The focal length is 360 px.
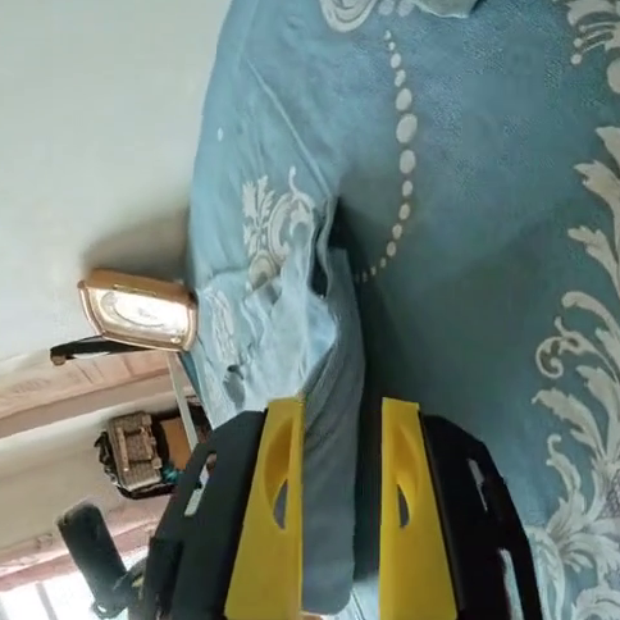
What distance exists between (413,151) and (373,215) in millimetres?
84

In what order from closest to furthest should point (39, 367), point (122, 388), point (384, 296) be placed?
point (384, 296) < point (39, 367) < point (122, 388)

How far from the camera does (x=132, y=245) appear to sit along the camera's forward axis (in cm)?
144.0

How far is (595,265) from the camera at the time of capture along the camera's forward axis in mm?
177

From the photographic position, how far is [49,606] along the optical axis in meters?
3.117

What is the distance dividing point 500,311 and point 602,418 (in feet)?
0.346

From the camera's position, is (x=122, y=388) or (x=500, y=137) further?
(x=122, y=388)

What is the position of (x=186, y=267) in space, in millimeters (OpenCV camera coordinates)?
(-543, -206, 1597)

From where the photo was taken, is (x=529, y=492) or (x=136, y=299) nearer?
(x=529, y=492)

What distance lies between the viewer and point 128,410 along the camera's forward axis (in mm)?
3471

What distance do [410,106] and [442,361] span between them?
9.28 inches

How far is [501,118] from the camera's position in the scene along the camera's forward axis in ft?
0.743

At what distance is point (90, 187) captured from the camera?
1.104 meters

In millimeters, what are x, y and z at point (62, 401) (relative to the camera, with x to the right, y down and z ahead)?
(-2440, 722, 3044)

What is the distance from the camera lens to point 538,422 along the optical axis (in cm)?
21.7

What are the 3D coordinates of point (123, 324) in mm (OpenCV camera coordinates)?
(-904, 29, 1672)

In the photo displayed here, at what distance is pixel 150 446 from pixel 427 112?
155.33 inches

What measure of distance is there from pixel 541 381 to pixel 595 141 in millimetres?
161

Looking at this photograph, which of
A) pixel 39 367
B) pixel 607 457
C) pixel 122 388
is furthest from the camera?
pixel 122 388

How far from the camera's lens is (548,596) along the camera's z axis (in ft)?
0.616

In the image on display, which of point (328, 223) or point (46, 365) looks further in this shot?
point (46, 365)

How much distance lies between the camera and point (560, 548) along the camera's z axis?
0.615ft

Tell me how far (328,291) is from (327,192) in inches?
6.31
